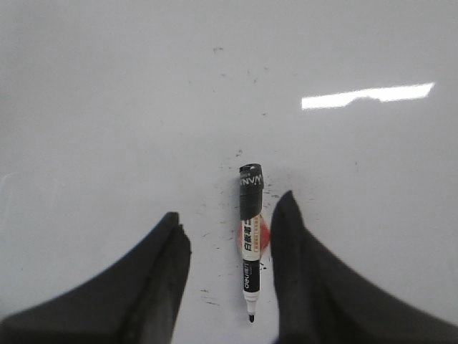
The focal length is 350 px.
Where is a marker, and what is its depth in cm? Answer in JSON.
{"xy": [253, 232], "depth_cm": 29.8}
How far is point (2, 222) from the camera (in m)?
0.363
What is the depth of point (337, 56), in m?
0.297
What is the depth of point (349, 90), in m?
0.298
